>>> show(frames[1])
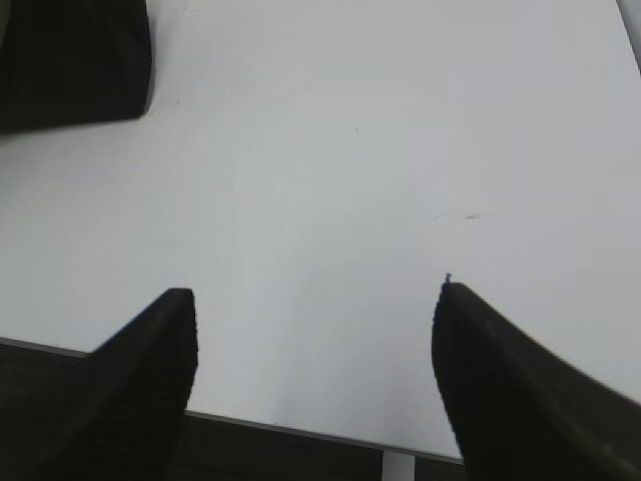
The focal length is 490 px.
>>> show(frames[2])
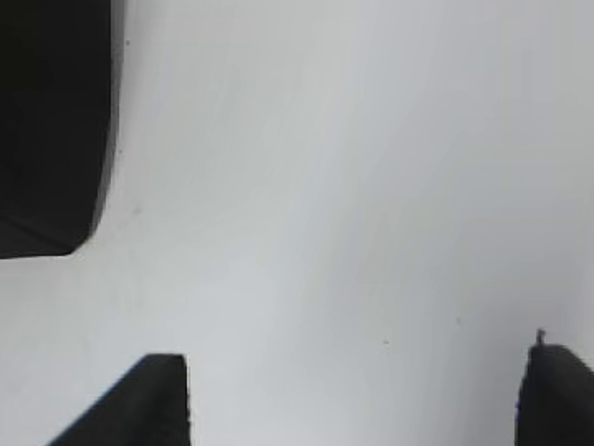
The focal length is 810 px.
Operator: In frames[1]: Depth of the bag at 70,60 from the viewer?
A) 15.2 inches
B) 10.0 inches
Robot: A
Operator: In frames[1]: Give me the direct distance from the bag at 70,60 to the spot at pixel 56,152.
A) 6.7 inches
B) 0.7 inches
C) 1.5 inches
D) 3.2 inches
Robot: D
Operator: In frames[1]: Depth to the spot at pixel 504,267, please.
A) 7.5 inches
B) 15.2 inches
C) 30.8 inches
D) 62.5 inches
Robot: B
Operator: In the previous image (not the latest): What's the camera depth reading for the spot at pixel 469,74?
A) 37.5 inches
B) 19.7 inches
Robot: B
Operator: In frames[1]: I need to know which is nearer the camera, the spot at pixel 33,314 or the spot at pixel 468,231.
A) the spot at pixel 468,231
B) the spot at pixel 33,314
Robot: B
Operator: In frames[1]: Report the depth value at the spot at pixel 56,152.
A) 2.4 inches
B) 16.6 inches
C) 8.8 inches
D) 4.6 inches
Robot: B
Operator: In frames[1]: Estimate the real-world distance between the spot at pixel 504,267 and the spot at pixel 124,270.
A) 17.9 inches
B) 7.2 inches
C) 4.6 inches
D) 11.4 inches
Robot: D
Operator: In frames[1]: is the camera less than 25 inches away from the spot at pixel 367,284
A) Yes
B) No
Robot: A
